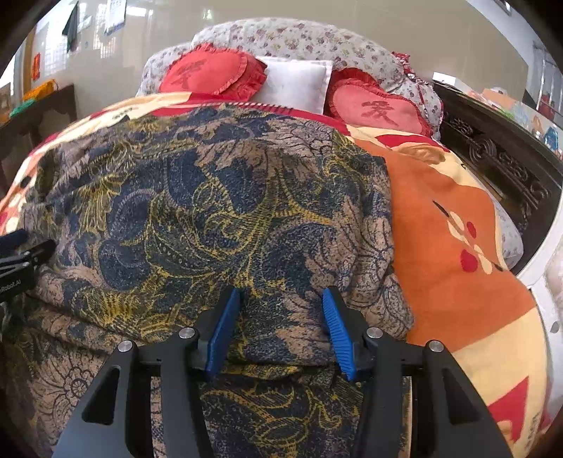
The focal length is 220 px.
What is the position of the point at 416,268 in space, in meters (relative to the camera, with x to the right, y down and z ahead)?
(0.108, 0.026, 0.150)

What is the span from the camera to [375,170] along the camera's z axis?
0.590 feet

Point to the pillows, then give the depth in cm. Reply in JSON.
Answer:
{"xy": [295, 88], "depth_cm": 55.7}

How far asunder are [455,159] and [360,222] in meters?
0.37

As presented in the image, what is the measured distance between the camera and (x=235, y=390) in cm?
8.4

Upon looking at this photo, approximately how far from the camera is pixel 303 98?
57.4 centimetres

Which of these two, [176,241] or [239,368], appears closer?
[239,368]

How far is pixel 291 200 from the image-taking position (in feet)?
0.45

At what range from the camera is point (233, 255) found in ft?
0.40

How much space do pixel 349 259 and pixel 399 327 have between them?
5.2 centimetres

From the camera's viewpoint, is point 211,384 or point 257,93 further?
point 257,93

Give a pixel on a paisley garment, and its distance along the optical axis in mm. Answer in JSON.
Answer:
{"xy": [210, 211], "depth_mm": 129}

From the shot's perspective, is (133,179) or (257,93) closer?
(133,179)

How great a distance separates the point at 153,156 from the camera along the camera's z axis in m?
0.16

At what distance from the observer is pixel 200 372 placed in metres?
0.06

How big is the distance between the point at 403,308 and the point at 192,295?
123mm

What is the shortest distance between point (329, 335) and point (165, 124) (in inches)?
9.68

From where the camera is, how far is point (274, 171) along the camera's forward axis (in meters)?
0.14

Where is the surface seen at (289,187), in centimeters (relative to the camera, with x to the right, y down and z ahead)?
(0.4, -3.2, 14.0)
